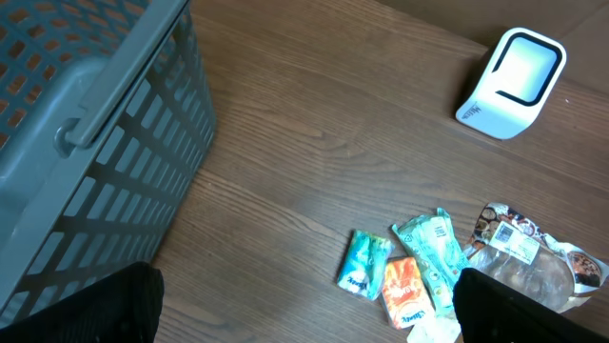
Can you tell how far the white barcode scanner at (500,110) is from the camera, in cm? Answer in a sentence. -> The camera sees the white barcode scanner at (500,110) at a depth of 41.1 cm.
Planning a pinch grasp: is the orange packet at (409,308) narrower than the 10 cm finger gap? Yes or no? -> yes
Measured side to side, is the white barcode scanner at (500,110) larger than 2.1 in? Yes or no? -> yes
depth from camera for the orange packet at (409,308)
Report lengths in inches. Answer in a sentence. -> Measured from the camera, the orange packet at (409,308) is 14.7 in away.
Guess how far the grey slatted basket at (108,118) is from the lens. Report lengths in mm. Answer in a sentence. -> The grey slatted basket at (108,118) sits 162 mm from the camera.
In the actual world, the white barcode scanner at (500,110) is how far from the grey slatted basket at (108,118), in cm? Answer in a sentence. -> A string stretched from the white barcode scanner at (500,110) to the grey slatted basket at (108,118) would measure 44.5 cm.
